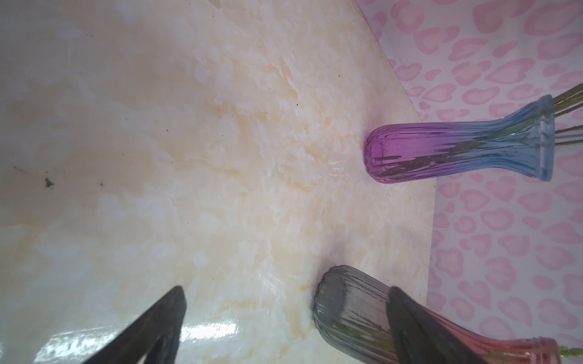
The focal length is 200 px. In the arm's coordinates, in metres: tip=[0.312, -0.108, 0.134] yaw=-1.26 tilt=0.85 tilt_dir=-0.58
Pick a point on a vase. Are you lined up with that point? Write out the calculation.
Vase: pixel (417, 150)
Where the gripper would land if it went straight down: (191, 245)
Error right in the picture ≈ 0.326 m
Error up in the picture ≈ 0.104 m
Picture right, in the arm's axes = (cos(yaw), sin(yaw)) = (cos(-1.26), sin(-1.26)) = (0.306, -0.952)
Picture up, in the arm's axes = (-sin(yaw), cos(yaw)) = (0.952, 0.306)
Move = error right * picture right + error up * picture up = 0.326 * (0.306, -0.952) + 0.104 * (0.952, 0.306) = (0.199, -0.279) m
Target = tip + move = (0.312, -0.108) + (0.199, -0.279) = (0.511, -0.387) m
Distance to move = sqrt(0.199^2 + (-0.279)^2) = 0.343 m
Lined up (within 0.02 m)? 0.343 >= 0.02, so no
